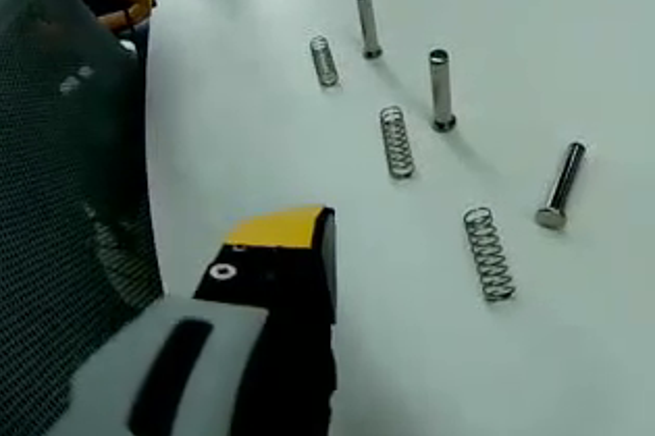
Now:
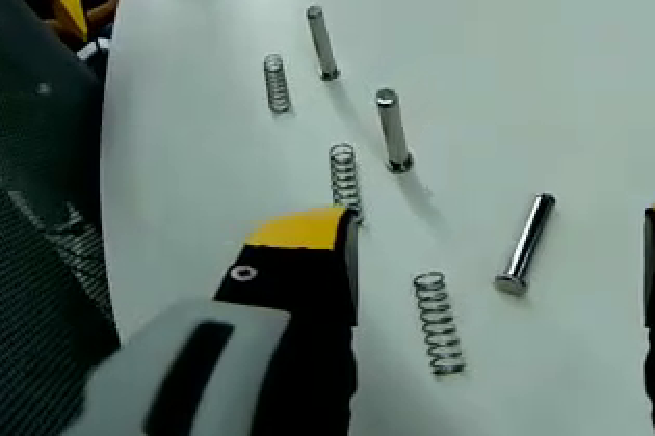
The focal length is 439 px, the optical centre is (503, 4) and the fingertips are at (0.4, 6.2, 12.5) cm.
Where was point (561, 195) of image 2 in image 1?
[589, 147]
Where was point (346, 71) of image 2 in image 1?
[388, 50]
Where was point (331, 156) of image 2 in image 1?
[381, 118]
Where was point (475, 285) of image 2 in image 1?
[519, 219]
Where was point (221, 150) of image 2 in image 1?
[271, 119]
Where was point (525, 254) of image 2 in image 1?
[562, 191]
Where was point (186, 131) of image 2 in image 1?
[234, 105]
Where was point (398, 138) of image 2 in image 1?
[445, 98]
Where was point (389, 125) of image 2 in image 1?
[439, 84]
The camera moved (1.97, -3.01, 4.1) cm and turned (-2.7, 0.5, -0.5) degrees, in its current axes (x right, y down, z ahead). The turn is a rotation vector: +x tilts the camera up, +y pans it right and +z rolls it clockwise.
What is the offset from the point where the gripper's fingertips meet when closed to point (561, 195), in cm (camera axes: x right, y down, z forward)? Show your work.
Same point in image 1: (589, 147)
Lens distortion: too large to triangulate
Depth ≈ 23.5 cm
Right of the camera ≈ 3.3 cm
Down from the camera ≈ 11.1 cm
Offset = (right, down, depth) - fingertips = (3.3, 11.1, 23.5) - (0.4, 6.2, 12.5) = (2.9, 4.9, 11.0) cm
Would closing now pinch that exact spot? no
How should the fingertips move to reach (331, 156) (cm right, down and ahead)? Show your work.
Same point in image 1: (381, 118)
Lens distortion: too large to triangulate
Depth ≈ 24.3 cm
Right of the camera ≈ -10.5 cm
Down from the camera ≈ 9.4 cm
Offset = (right, down, depth) - fingertips = (-10.5, 9.4, 24.3) - (0.4, 6.2, 12.5) = (-10.9, 3.2, 11.8) cm
Would closing now pinch that exact spot? no
